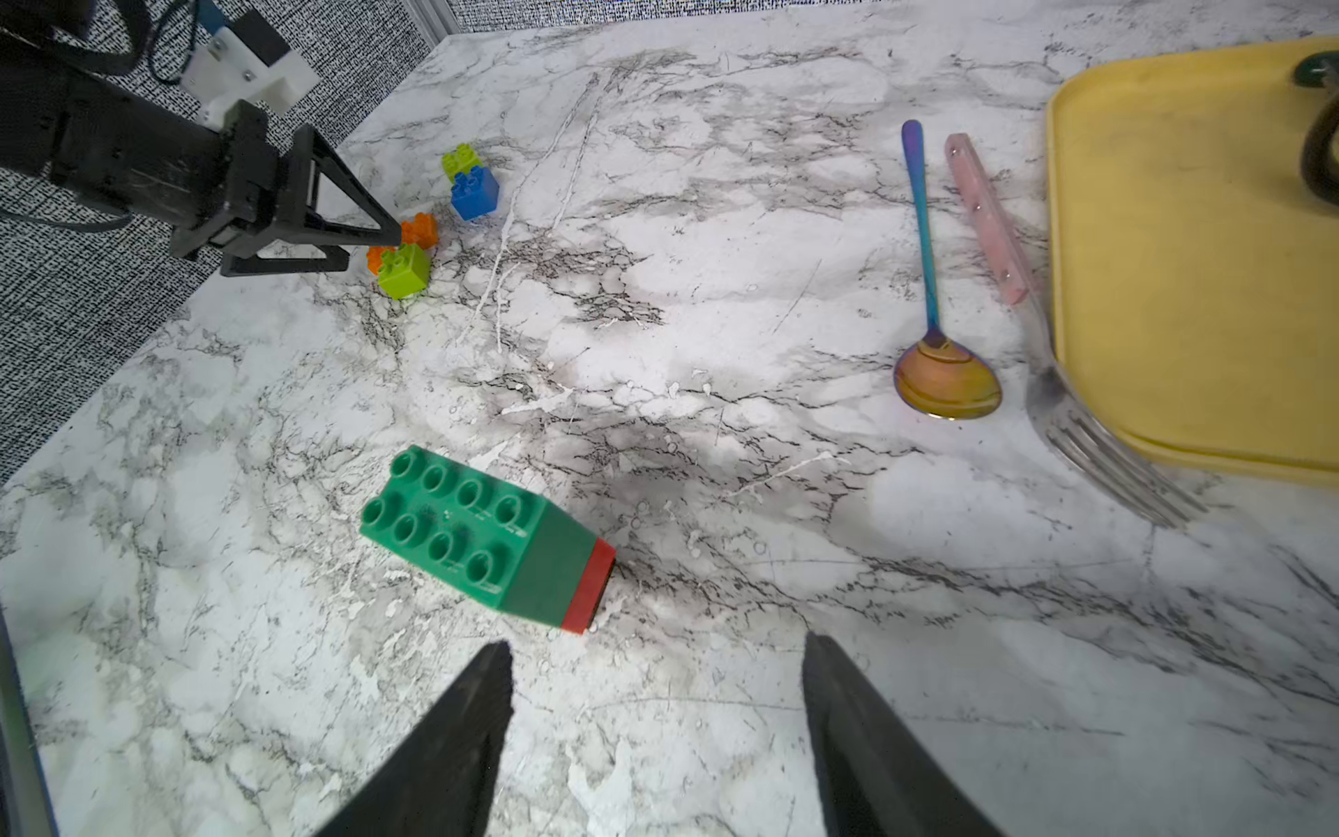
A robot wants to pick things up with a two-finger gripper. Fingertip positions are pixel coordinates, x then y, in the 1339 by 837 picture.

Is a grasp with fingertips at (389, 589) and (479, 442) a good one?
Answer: Yes

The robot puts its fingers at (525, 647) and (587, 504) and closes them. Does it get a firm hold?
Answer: Yes

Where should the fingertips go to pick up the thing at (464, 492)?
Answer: [[453, 621], [531, 469]]

